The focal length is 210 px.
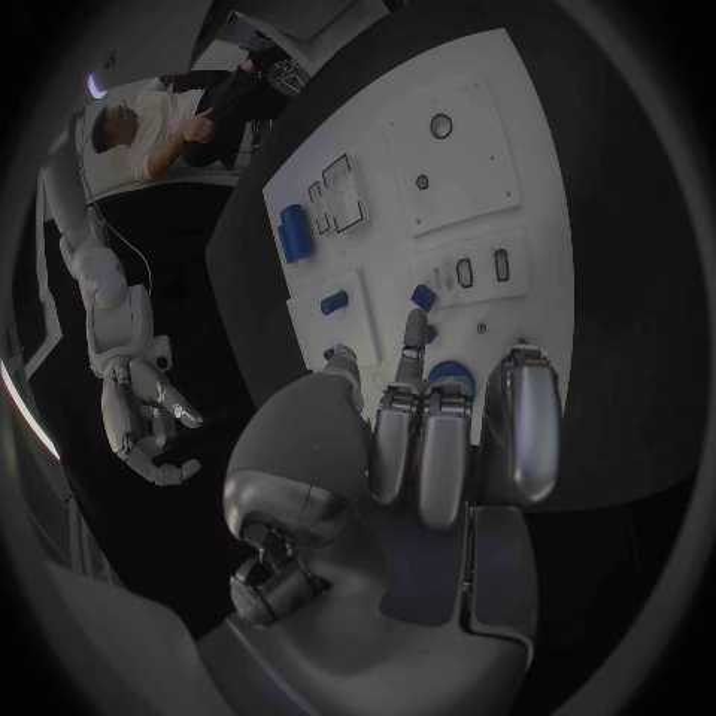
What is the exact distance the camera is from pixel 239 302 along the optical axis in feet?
1.443

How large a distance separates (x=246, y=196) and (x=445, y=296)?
38.7cm

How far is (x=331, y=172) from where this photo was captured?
197 millimetres

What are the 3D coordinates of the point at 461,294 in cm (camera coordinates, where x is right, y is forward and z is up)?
(10.0, 18.5, 5.2)

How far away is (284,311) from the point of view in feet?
1.166

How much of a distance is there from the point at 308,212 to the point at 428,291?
0.189 m

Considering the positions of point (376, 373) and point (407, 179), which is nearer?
point (407, 179)

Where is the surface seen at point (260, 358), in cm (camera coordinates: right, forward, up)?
(-25.1, 46.9, 0.2)

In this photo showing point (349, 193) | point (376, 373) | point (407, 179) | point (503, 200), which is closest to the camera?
point (503, 200)

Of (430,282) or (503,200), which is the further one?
(430,282)

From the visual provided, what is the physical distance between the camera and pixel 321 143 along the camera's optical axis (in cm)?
20.4

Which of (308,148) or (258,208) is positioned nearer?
(308,148)

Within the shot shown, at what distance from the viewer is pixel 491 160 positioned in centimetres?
12.5

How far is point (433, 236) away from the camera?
18.5 centimetres

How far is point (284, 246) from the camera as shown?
271 millimetres

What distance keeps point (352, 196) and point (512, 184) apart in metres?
0.169

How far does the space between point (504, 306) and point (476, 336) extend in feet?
0.130

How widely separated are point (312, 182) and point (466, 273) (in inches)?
8.51

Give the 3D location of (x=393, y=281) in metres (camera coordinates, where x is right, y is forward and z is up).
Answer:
(0.036, 0.227, 0.072)

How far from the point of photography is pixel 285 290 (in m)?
0.334

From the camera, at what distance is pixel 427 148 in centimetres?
15.0

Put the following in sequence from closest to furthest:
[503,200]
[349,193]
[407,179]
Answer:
[503,200] → [407,179] → [349,193]

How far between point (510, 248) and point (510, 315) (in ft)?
0.174
